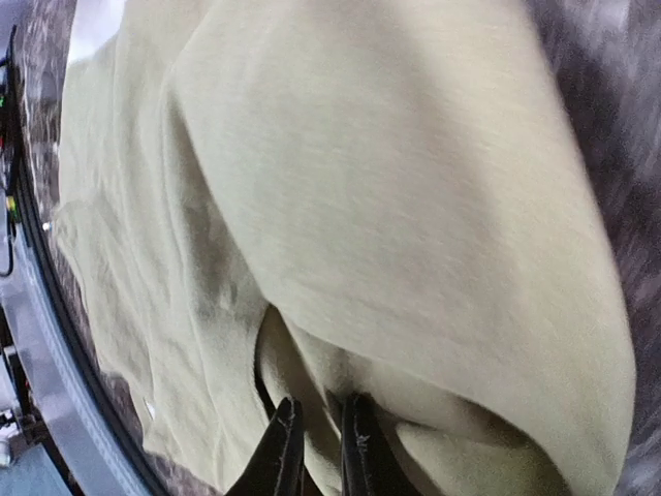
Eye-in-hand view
Quick one: gripper-relative move to the cloth at (x=345, y=178), all three components (centimetres)?
=> Right by 0.5 cm, then up by 6.7 cm, then forward by 1.6 cm.
